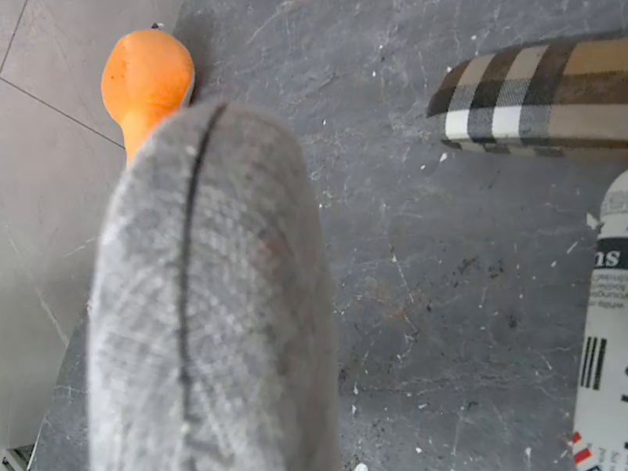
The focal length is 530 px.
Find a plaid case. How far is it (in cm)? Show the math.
Location: (626, 96)
Edges: (580, 43), (584, 151)
Span in pixels = √((584 − 580)² + (151 − 43)²) = 108 px
Real span ≈ 6.0 cm
Depth = focal length × real span / span in pixels = 530 × 6.0 / 108 = 29.4 cm
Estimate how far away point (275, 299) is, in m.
0.068
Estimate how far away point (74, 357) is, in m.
0.689
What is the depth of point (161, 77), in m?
0.612
